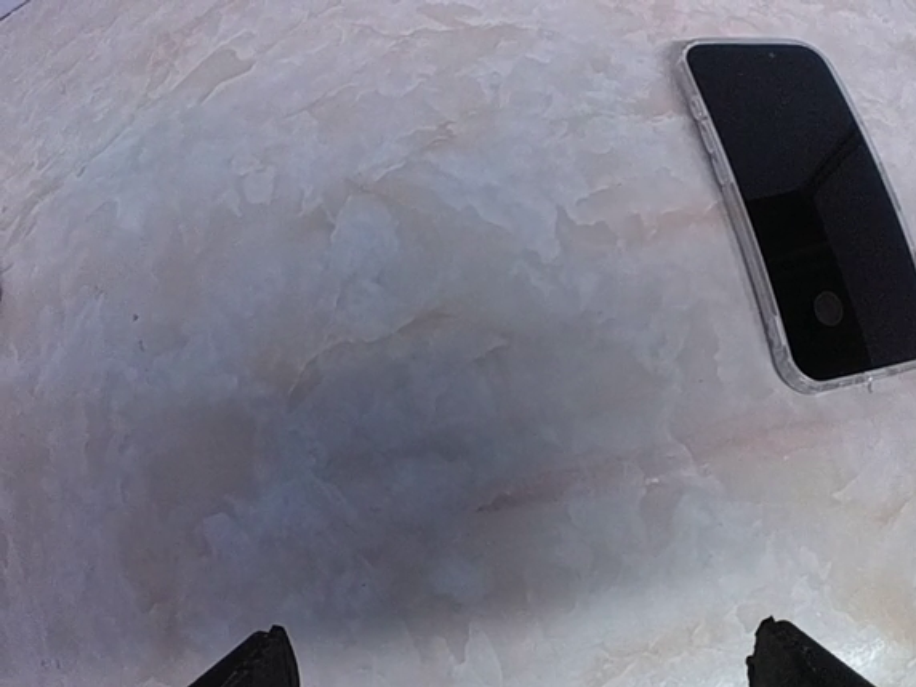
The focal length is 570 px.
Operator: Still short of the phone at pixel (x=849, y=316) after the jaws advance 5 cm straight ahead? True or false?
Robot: true
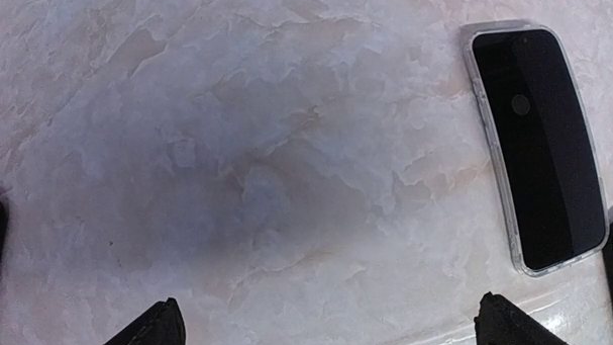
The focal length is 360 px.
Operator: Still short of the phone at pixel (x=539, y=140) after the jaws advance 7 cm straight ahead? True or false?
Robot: true
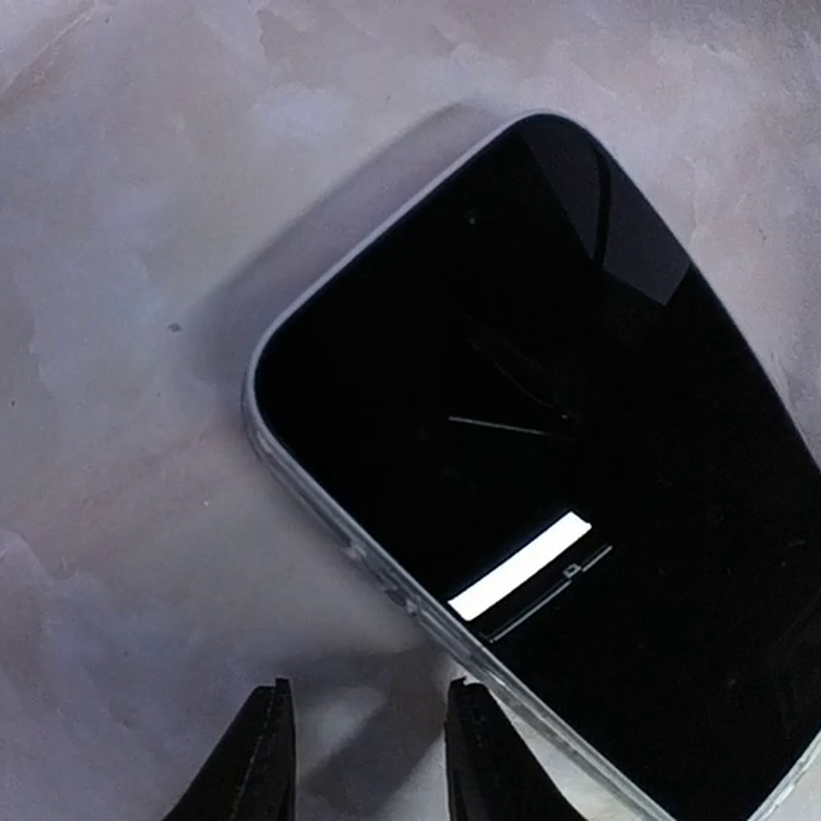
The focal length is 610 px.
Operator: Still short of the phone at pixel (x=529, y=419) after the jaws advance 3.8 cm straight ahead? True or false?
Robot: false
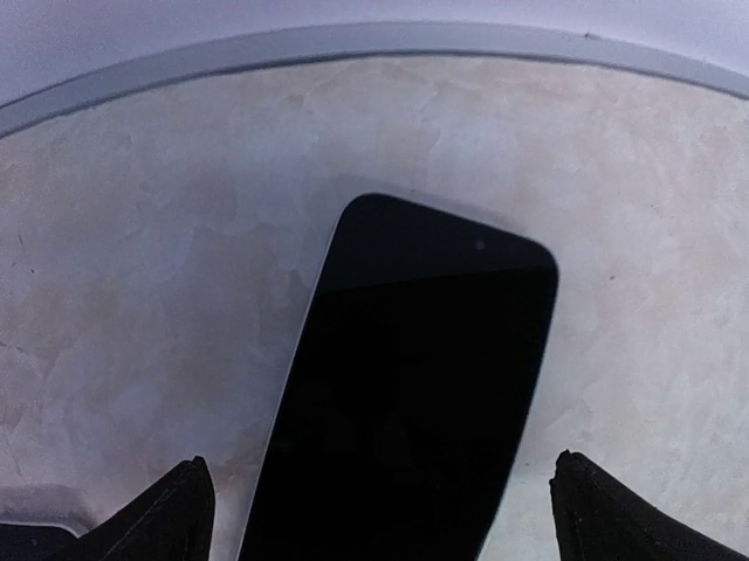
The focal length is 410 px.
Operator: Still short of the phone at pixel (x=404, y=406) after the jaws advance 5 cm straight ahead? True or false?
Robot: false
